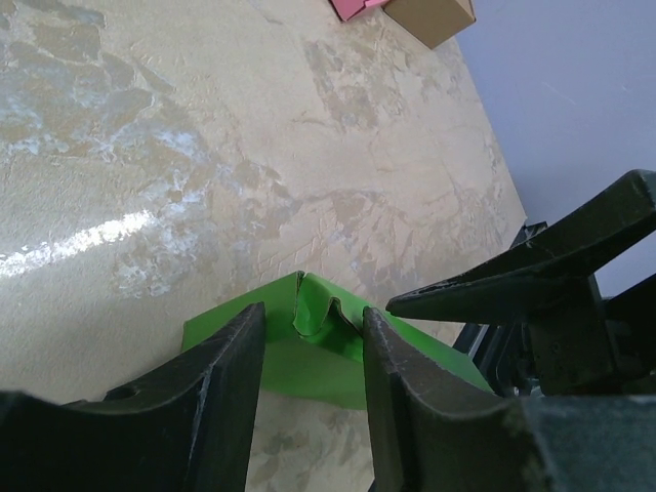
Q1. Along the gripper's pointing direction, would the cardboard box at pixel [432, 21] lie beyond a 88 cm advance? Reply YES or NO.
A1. NO

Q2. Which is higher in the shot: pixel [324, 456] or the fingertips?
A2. the fingertips

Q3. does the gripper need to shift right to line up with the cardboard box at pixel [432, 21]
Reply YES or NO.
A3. YES

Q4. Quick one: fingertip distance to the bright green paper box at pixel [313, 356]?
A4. 1.9 cm

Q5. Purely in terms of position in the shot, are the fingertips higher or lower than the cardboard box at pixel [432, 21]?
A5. lower

